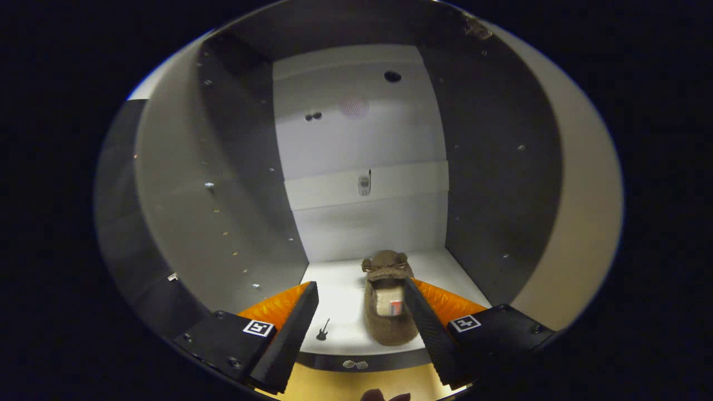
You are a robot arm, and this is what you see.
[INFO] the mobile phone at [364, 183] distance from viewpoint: 367mm
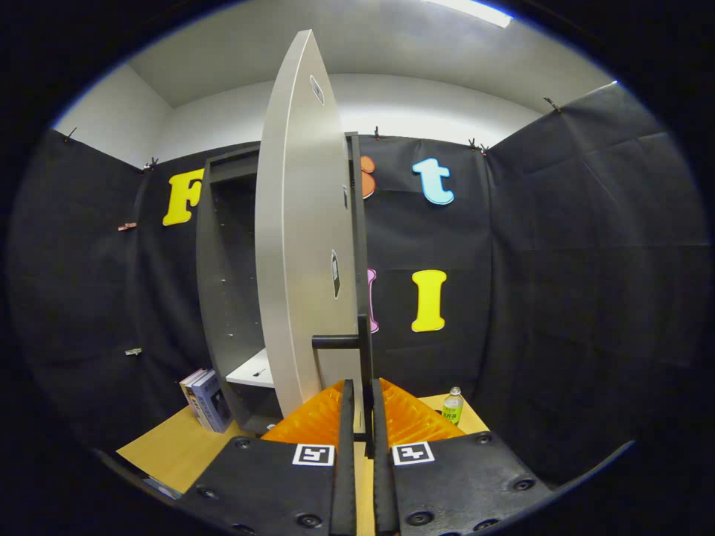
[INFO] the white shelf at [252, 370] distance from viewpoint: 540mm
